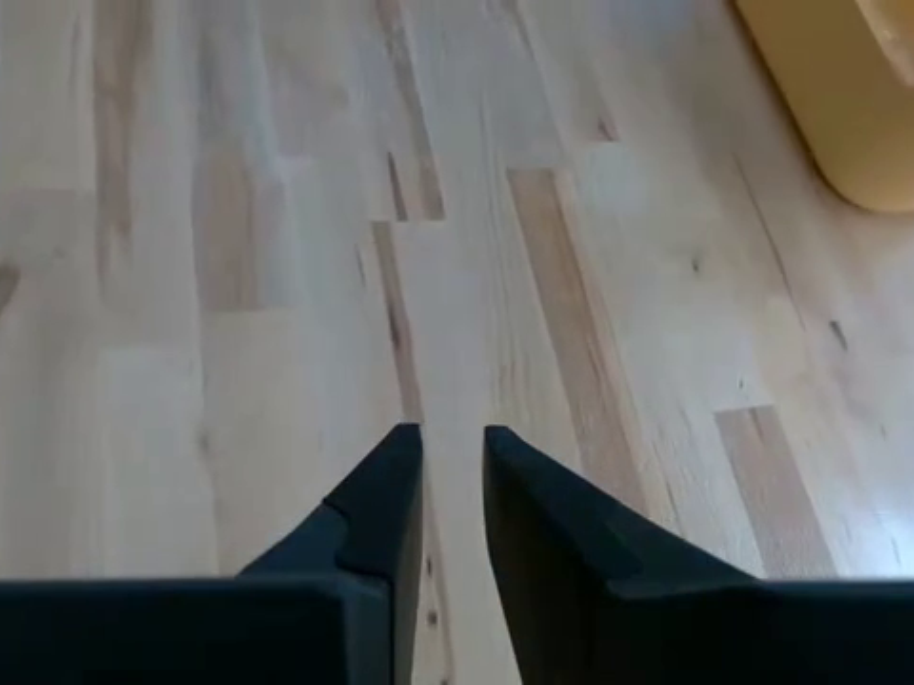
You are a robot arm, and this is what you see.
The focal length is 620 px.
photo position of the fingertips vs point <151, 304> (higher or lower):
lower
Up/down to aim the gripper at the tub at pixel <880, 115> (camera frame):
up
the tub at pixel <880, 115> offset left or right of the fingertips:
right 30 cm
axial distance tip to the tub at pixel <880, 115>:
32 cm
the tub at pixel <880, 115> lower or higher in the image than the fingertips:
higher
